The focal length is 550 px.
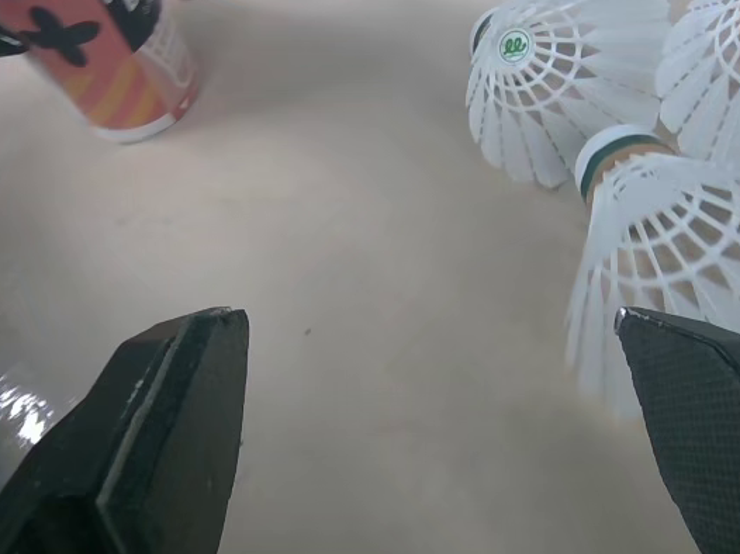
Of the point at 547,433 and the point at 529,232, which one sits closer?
the point at 547,433

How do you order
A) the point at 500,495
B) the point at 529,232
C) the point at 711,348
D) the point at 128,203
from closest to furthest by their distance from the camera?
the point at 711,348
the point at 500,495
the point at 529,232
the point at 128,203

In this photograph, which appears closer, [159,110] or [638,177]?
[638,177]

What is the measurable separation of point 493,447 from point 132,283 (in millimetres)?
129

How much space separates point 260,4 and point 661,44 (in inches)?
8.00

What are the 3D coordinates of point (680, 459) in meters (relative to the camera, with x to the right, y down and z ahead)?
(0.046, 0.027, 0.081)

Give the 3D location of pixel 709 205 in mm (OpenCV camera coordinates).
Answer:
(76, -16, 122)

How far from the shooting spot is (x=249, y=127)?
0.721ft

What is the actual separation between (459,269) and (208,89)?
161 millimetres

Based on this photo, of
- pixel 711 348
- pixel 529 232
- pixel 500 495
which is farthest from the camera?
pixel 529 232

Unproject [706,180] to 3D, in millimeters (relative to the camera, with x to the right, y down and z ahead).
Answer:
(76, -22, 122)

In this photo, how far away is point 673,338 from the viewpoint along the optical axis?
82mm

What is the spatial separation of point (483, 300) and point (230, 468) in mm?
80

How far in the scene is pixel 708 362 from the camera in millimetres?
74

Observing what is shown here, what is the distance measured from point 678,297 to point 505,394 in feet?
0.145

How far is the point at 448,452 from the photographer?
0.394ft

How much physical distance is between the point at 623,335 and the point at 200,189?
15.7 cm

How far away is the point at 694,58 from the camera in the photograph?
0.517 feet

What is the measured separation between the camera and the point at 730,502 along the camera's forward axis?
0.228ft

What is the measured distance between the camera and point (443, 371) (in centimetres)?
13.3

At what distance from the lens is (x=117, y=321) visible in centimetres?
17.5

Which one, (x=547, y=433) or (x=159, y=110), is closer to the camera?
(x=547, y=433)

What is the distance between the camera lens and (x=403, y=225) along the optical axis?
16.5 centimetres
